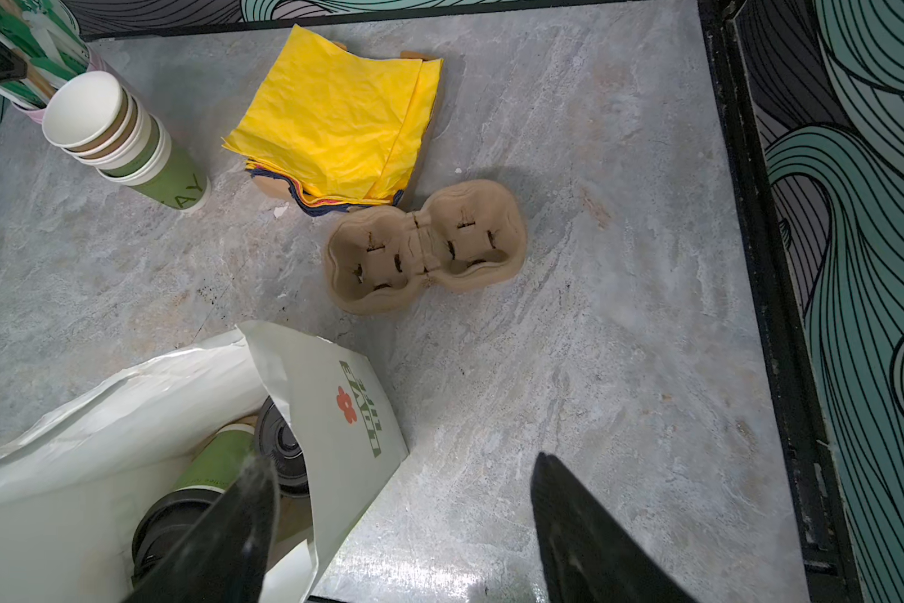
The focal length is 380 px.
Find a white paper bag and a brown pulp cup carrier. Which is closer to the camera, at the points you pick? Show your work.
White paper bag: at (28, 536), depth ≈ 24.2 cm
Brown pulp cup carrier: at (455, 245), depth ≈ 44.3 cm
Depths: 24.2 < 44.3
Closer: white paper bag
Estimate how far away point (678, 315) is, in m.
0.42
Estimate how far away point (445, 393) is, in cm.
42.3
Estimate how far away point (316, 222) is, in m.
0.51
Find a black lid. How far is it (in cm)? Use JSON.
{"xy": [275, 442], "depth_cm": 30.8}
